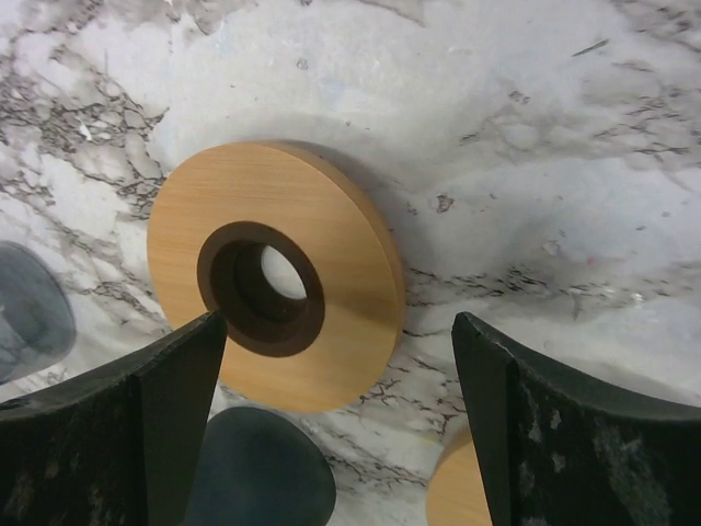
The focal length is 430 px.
Prompt: what is distance of the surface at (x=303, y=462) to the camera
[A] 0.40 metres
[B] 0.22 metres
Response: B

Prompt: What distance is the surface at (x=385, y=260) from the camera at?
[A] 0.15 metres
[B] 0.10 metres
[C] 0.07 metres
Response: A

Prompt: what is distance of the surface at (x=329, y=163) to the camera
[A] 0.16 metres
[B] 0.10 metres
[C] 0.06 metres
Response: A

Prompt: Quick one: depth of the surface at (x=599, y=86)?
[A] 0.06 metres
[B] 0.13 metres
[C] 0.28 metres
Response: B

Prompt: For this image, is the surface at (x=469, y=162) less than 0.3 metres away from the camera?
[A] No
[B] Yes
Response: B

Prompt: In this picture, how far from the camera is the surface at (x=329, y=424)?
[A] 1.12 metres
[B] 0.39 metres
[C] 0.66 metres
[D] 0.23 metres
Response: D

Prompt: In the actual world, the surface at (x=329, y=163) is how far from the surface at (x=329, y=424)?
[A] 0.05 metres
[B] 0.08 metres
[C] 0.03 metres
[D] 0.14 metres
Response: D

